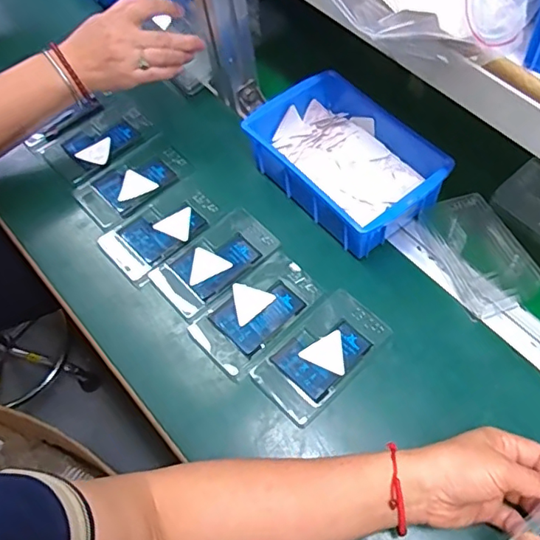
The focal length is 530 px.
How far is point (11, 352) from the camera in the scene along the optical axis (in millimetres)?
1246

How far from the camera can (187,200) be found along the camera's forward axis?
0.607m

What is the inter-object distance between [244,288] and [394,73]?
0.545m

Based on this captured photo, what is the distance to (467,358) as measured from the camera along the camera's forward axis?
48.5cm

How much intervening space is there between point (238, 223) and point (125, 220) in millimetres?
127

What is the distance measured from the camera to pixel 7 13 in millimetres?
889

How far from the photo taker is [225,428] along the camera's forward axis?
0.484 metres

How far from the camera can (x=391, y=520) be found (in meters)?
0.376

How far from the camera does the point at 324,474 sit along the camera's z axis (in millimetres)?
393

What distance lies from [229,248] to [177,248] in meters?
0.057

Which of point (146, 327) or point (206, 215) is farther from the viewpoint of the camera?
point (206, 215)

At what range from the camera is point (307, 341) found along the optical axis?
50.8cm

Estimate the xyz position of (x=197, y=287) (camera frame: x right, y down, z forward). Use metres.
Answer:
(-0.073, 0.019, 0.556)

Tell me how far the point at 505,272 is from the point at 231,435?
12.40 inches

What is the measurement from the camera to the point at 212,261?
2.066 feet

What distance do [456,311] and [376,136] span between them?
0.227 m

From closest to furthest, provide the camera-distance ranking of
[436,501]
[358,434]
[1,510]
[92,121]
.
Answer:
[1,510]
[436,501]
[358,434]
[92,121]

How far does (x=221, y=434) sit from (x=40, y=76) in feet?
1.404

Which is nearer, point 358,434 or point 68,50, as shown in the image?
point 358,434

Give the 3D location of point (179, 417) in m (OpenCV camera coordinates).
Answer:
(-0.083, 0.138, 0.495)

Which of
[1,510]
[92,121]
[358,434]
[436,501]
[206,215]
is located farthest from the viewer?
[92,121]

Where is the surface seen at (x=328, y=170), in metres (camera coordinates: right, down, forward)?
(0.067, -0.109, 0.588)

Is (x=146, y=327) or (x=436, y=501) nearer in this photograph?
(x=436, y=501)
